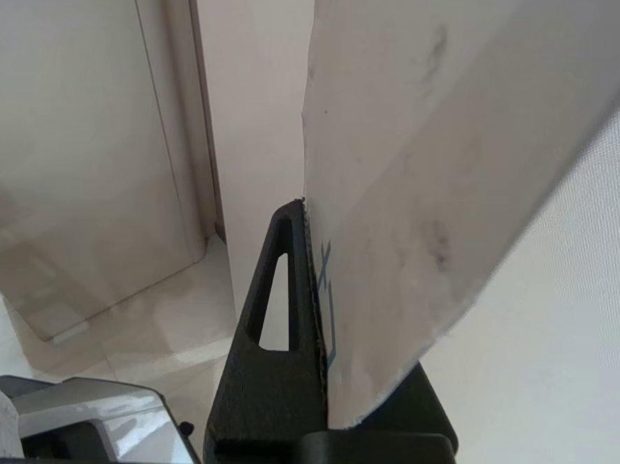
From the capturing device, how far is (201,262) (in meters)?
1.118

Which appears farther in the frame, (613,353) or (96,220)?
(96,220)

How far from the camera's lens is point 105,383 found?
0.674 m

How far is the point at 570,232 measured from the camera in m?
0.270

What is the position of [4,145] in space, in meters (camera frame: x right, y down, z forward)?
(-0.483, -0.138, 0.658)

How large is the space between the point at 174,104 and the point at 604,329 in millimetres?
754

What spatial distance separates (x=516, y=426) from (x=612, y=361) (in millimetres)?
132

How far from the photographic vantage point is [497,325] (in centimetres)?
34.4

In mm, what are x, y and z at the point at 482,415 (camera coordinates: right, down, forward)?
(156, 168, 421)

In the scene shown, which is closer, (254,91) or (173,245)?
(254,91)

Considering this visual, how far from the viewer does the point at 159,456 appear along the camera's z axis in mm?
618

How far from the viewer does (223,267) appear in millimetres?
1113

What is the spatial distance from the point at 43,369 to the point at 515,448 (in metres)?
0.949

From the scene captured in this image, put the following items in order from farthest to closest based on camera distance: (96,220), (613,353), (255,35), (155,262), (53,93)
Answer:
(155,262) > (96,220) > (53,93) > (255,35) > (613,353)

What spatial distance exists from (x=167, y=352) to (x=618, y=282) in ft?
2.933

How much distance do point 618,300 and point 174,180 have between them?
2.691ft

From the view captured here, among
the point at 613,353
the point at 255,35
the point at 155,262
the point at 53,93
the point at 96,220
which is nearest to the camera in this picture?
the point at 613,353

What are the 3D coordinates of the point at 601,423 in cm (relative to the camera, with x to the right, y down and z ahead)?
(20.5, 13.7, 33.4)

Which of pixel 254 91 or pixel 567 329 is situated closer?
pixel 567 329

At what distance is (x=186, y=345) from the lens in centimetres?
98.1

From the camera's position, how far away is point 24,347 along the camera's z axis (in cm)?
97.1

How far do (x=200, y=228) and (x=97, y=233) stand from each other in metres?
0.262

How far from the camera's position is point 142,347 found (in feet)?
3.203
